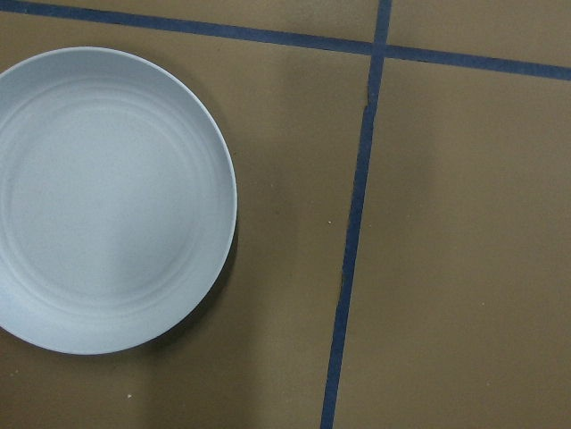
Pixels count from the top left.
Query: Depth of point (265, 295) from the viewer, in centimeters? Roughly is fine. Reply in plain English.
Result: The distance from the camera to point (265, 295) is 33 centimeters.
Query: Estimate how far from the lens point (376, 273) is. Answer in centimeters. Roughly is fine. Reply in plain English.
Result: Point (376, 273) is at a depth of 33 centimeters.
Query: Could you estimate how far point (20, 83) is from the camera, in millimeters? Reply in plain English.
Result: Point (20, 83) has a depth from the camera of 305 millimeters.
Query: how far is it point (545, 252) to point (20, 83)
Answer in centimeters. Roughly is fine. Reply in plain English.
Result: As the crow flies, point (545, 252) to point (20, 83) is 43 centimeters.
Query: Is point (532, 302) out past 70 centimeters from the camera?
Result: no
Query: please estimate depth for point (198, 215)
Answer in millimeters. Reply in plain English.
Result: Measured from the camera, point (198, 215) is 322 millimeters away.
